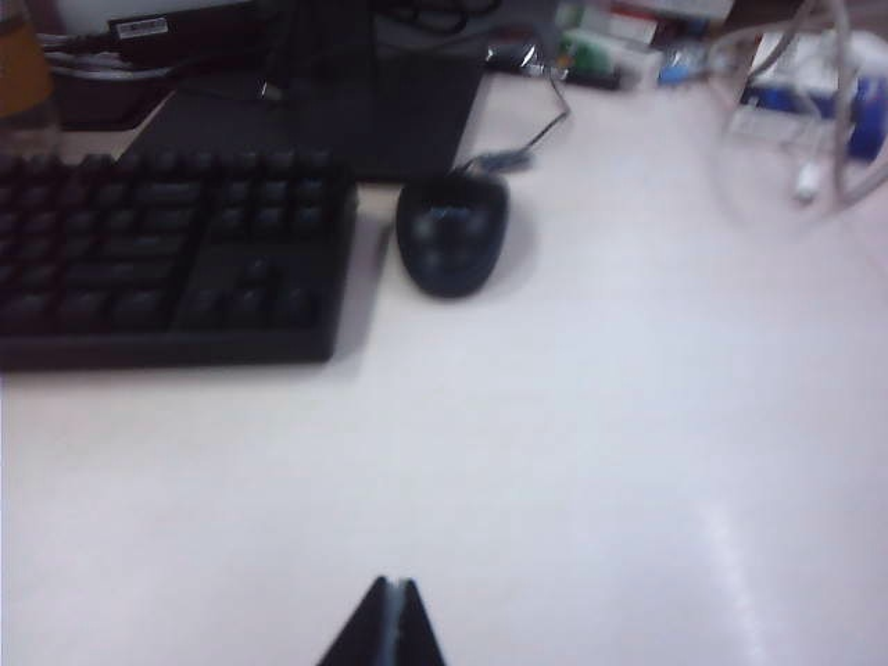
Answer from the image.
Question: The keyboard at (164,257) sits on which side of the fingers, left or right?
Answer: left

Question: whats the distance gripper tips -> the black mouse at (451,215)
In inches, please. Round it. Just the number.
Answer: 10

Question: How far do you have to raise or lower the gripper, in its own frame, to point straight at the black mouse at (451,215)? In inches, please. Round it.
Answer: 1 down

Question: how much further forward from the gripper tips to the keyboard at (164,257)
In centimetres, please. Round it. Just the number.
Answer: 21

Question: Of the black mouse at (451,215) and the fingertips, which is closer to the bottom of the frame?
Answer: the fingertips

